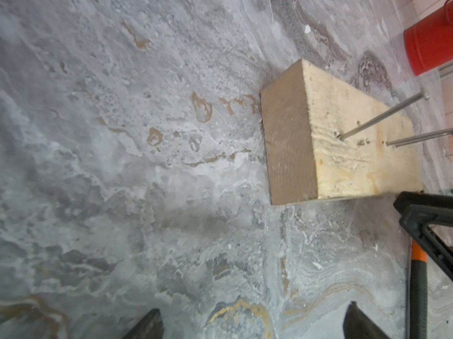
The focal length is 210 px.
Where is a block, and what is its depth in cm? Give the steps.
Pixel: (319, 167)
Edge pixels: (334, 77), (347, 198)
Span in pixels = sqrt((347 - 334)^2 + (198 - 77)^2) = 122 px
Real span: about 7.9 cm
Distance from the camera = focal length * real span / span in pixels = 210 * 7.9 / 122 = 13.6 cm
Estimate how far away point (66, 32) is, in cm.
9.0
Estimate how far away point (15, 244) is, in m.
0.07
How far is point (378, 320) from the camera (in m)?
0.22
